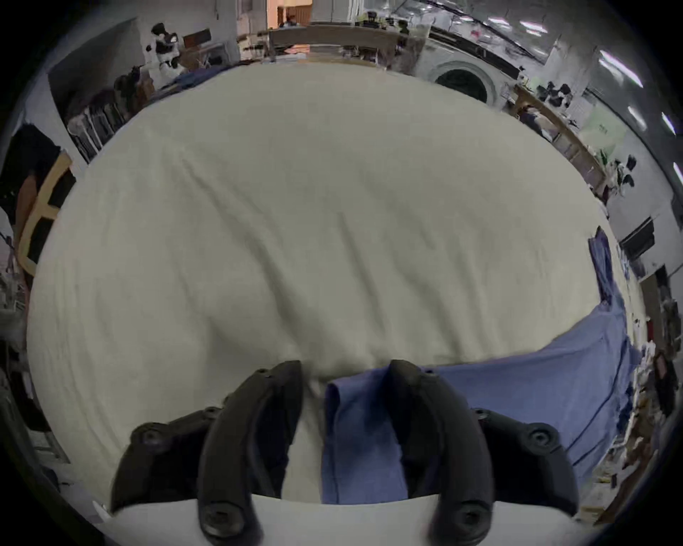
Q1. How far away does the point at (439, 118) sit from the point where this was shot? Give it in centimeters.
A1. 25.9 centimeters

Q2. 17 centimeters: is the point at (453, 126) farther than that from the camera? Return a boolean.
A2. true

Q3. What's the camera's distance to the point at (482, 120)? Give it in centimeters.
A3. 31.3 centimeters

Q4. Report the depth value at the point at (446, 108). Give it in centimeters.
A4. 29.9 centimeters

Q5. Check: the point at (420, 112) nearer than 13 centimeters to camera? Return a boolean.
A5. false

